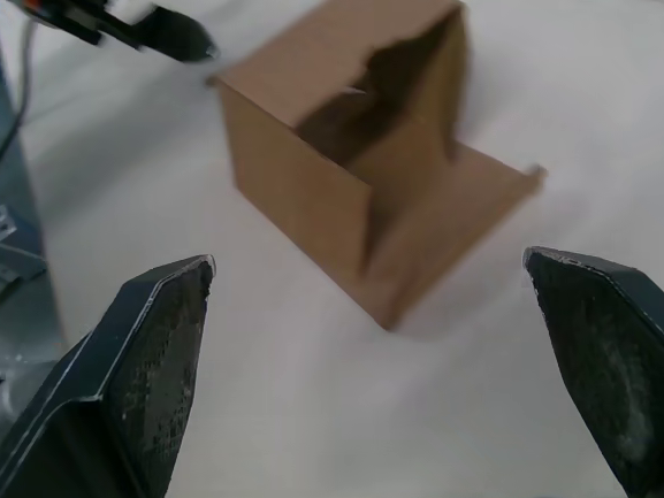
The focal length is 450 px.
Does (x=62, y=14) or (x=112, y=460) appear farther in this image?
(x=62, y=14)

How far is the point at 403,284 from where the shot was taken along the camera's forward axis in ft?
0.67

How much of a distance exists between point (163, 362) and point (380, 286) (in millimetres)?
142

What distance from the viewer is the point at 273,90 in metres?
0.20

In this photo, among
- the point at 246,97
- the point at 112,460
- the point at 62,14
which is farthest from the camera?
the point at 62,14

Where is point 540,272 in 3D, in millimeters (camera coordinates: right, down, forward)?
(45, 5, 98)

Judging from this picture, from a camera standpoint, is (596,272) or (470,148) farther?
(470,148)

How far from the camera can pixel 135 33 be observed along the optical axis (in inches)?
11.80

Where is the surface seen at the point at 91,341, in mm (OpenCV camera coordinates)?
(-35, 13, 65)

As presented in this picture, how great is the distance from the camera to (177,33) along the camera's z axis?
309 millimetres

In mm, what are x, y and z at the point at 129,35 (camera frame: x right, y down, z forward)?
(-133, -141, 297)

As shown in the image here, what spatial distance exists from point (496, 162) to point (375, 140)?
0.07m

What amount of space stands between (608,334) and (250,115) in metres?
0.17

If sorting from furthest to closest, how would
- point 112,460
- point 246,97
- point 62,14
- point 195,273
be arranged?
1. point 62,14
2. point 246,97
3. point 195,273
4. point 112,460

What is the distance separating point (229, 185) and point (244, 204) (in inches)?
0.76

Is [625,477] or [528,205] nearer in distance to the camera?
[625,477]

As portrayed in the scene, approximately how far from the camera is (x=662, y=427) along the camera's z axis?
0.06m

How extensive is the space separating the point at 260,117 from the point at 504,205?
123mm

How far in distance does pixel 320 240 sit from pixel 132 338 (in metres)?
0.15

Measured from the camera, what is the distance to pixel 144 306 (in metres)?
0.07

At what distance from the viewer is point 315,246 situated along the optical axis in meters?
0.22

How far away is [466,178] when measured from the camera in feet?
0.76

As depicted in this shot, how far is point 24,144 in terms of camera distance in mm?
364
